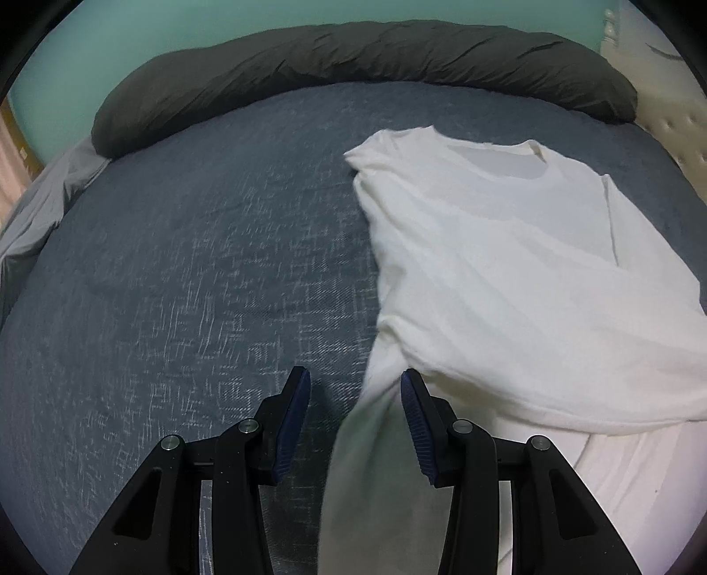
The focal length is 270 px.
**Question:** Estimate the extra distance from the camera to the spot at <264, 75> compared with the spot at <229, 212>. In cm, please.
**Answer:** 16.0 cm.

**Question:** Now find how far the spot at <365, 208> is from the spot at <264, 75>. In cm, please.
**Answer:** 47.8 cm.

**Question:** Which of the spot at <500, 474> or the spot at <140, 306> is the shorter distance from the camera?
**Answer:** The spot at <500, 474>.

